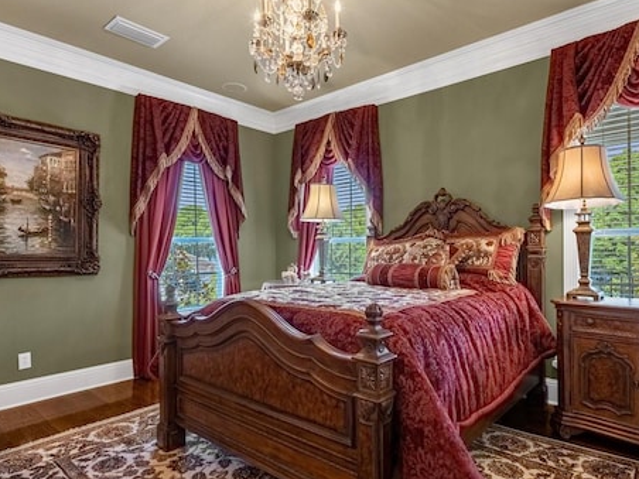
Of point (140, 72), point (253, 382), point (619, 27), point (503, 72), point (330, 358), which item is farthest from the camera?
point (140, 72)

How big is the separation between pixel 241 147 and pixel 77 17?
2039 millimetres

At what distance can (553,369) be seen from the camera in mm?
3122

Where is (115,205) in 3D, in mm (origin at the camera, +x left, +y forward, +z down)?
(1832, 3968, -296)

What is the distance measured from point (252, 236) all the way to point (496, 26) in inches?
125

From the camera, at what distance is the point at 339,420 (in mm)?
1647

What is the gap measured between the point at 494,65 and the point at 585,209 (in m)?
1.53

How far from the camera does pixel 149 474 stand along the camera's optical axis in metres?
2.21

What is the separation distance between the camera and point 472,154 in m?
3.63

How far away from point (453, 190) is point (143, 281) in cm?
293

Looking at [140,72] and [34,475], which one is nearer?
[34,475]

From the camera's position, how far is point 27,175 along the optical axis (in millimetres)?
3476

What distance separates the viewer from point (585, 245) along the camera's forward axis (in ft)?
8.64

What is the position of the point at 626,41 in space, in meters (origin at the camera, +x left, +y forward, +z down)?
(-2.01, 2.81, -1.28)

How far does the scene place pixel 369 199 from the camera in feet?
13.8

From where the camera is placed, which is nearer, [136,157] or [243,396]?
[243,396]

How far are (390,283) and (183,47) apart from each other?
99.9 inches

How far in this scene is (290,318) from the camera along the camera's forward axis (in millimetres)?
2083

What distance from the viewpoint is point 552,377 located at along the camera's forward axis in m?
3.11

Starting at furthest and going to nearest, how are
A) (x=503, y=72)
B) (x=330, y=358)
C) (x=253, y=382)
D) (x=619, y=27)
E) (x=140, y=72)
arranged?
(x=140, y=72) → (x=503, y=72) → (x=619, y=27) → (x=253, y=382) → (x=330, y=358)

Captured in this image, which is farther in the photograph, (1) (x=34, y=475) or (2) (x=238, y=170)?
(2) (x=238, y=170)

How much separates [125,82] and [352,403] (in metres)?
3.70

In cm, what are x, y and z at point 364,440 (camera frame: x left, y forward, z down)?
(-16, 151, 73)
